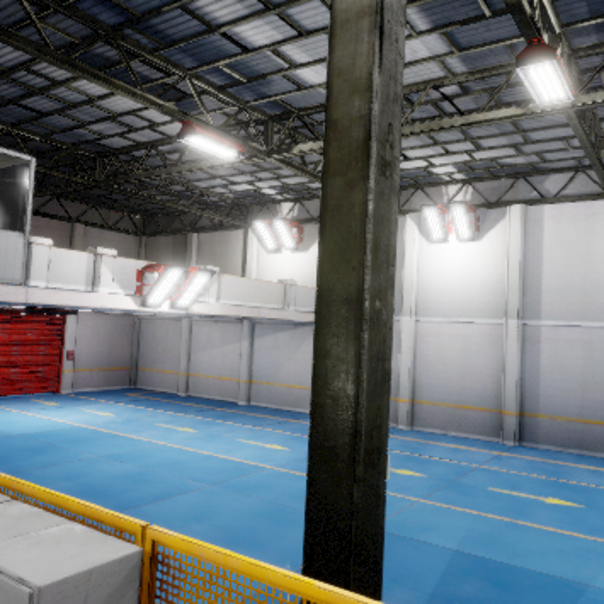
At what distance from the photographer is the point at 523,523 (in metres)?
10.0

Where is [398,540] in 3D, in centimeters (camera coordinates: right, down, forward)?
(168, 404, 913)

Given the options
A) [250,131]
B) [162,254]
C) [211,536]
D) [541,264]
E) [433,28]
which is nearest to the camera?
[211,536]

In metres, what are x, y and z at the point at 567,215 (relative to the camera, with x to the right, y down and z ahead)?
(8.67, -2.82, 16.94)

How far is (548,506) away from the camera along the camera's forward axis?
11083 mm

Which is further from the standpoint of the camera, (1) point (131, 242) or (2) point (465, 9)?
(1) point (131, 242)

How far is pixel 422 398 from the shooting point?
1954 centimetres

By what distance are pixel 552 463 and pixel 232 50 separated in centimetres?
1348

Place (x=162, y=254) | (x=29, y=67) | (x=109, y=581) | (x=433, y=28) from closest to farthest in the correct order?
(x=109, y=581) → (x=433, y=28) → (x=29, y=67) → (x=162, y=254)

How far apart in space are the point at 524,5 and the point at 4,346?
79.3 ft

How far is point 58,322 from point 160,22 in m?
19.1

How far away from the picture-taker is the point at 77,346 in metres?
27.2

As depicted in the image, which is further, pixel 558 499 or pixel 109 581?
pixel 558 499

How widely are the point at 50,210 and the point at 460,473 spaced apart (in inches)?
853

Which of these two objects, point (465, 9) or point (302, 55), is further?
point (302, 55)

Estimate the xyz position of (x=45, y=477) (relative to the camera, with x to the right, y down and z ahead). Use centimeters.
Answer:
(-555, 384, 1254)

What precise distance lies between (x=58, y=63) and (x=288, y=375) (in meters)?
15.8

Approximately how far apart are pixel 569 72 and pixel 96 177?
15.2 metres

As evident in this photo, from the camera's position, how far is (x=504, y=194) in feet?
59.9

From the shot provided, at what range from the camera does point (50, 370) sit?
86.1ft

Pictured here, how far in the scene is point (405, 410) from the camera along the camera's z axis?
64.6 feet

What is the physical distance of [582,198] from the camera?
16676 millimetres

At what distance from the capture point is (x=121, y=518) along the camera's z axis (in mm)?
3568
